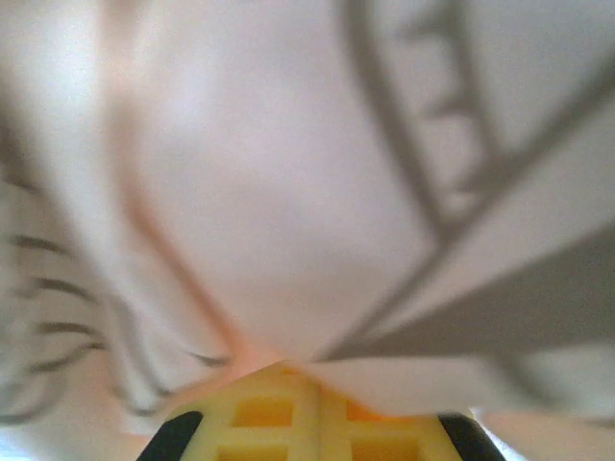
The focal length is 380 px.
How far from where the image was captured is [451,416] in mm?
61

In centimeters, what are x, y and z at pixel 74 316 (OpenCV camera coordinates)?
(-6.4, 2.3, 10.0)

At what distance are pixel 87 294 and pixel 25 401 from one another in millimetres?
30

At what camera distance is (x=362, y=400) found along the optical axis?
0.230ft

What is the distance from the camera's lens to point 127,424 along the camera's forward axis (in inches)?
4.31

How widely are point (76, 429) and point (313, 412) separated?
0.263ft

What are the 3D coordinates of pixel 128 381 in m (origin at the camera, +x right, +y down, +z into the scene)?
(-0.052, 0.042, 0.105)

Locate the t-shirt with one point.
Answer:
[288, 174]

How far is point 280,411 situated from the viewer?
70mm

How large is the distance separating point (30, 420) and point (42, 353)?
0.057 feet

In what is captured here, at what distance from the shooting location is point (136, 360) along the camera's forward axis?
102mm

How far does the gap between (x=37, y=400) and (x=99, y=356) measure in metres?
0.016

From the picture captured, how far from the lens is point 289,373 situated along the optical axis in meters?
0.078

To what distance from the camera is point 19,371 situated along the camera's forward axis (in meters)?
0.093

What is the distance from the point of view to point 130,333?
0.101m
